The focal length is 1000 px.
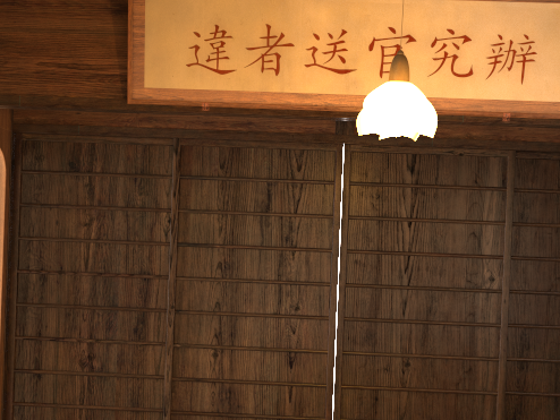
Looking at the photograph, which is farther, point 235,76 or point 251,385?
point 251,385

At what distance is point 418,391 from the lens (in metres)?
5.64

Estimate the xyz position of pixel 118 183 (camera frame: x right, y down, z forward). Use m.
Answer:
(-0.93, -0.15, 5.79)

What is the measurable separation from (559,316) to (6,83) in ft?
10.7

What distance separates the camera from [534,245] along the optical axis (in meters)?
5.70

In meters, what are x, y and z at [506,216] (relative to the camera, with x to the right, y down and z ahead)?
(1.27, 0.04, 5.65)

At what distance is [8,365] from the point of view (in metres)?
5.75

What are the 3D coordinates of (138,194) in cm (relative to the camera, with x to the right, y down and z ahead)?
(-81, -9, 578)

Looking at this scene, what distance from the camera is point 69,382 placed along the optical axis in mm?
5762

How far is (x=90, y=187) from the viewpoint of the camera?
19.0 feet

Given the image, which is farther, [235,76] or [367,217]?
[367,217]

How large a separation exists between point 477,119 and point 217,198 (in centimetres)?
177

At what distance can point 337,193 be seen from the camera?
5685 mm

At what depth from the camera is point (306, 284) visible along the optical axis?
568 centimetres

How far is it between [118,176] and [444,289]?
1.97 metres

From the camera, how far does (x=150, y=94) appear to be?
14.9 ft

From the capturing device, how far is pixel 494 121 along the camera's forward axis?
4508mm

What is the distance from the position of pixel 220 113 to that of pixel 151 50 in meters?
0.41

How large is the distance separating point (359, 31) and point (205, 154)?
1.56 m

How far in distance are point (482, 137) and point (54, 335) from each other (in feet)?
8.82
